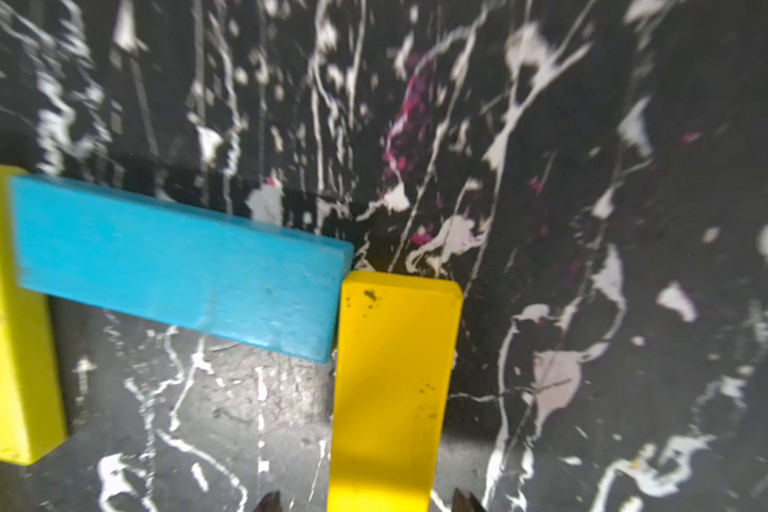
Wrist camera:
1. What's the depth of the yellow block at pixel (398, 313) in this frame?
From where the picture was taken, the yellow block at pixel (398, 313) is about 8.9 cm away.
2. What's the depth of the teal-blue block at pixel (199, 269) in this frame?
From where the picture was taken, the teal-blue block at pixel (199, 269) is about 9.4 cm away.
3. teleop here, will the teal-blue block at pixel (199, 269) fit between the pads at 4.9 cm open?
Yes.
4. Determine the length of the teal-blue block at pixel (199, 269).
Measured along its longest side, the teal-blue block at pixel (199, 269) is about 9.1 cm.
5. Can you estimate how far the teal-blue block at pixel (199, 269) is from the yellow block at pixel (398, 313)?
A string stretched from the yellow block at pixel (398, 313) to the teal-blue block at pixel (199, 269) would measure 5.3 cm.
